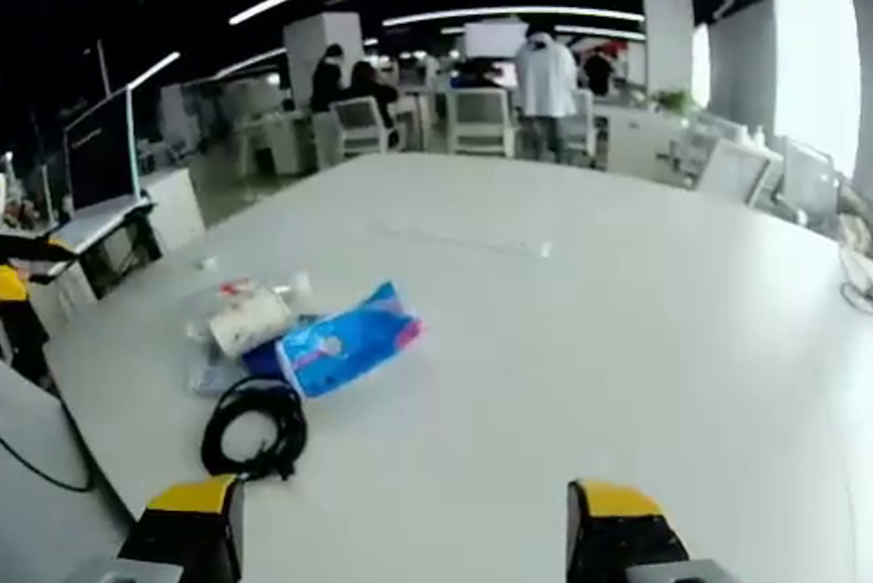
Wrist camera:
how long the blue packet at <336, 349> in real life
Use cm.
13.3 centimeters.
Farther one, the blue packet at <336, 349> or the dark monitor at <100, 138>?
The dark monitor.
